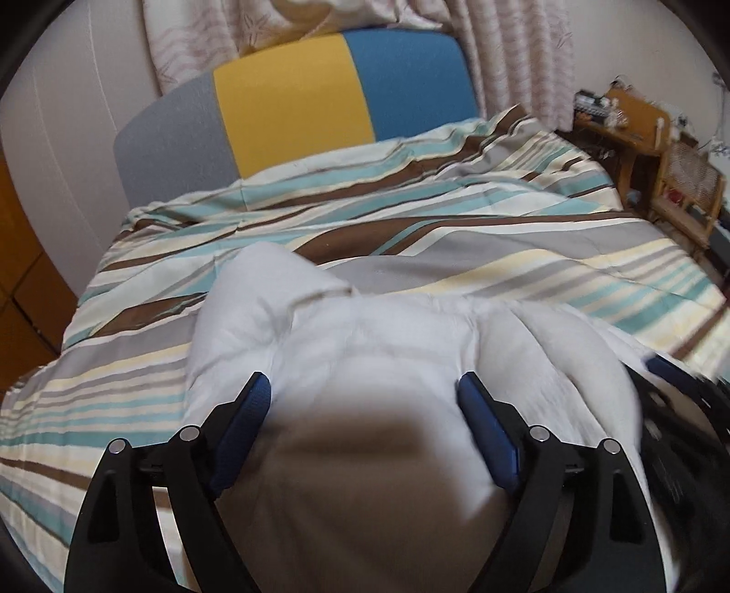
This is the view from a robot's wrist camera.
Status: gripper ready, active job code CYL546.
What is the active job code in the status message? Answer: The active job code is CYL546.
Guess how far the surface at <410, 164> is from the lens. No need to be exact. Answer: roughly 631 millimetres
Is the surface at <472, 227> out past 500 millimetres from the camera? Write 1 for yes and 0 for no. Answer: 0
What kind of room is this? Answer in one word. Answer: Bedroom
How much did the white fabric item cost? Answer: I can't tell from the photo.
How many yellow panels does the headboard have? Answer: The headboard has one yellow panel.
